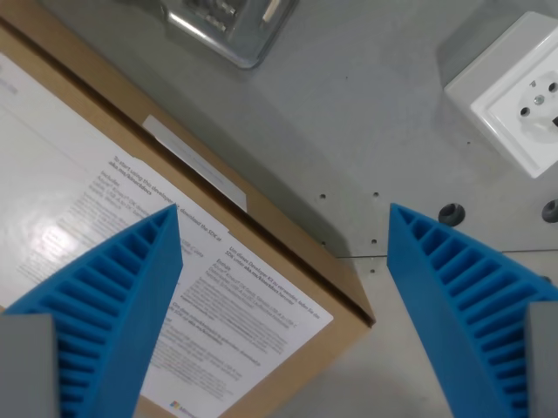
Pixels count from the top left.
I wonder if the spot at (303, 392) is further away from the camera than the spot at (391, 134). True or false? Answer: true
I wonder if the spot at (236, 234) is further away from the camera than the spot at (374, 236). True or false? Answer: false
I wonder if the spot at (261, 301) is further away from the camera than the spot at (28, 44). True or false? Answer: true
If you measured straight from the spot at (303, 392) to the spot at (261, 301) with a ruler, what would you get? Answer: About 14.9 cm, straight-line.
From the camera, how far is the spot at (113, 84)? Answer: Close to 29.7 cm.
What's the distance between the spot at (28, 44) and the spot at (236, 234)? Answer: ~14.3 cm
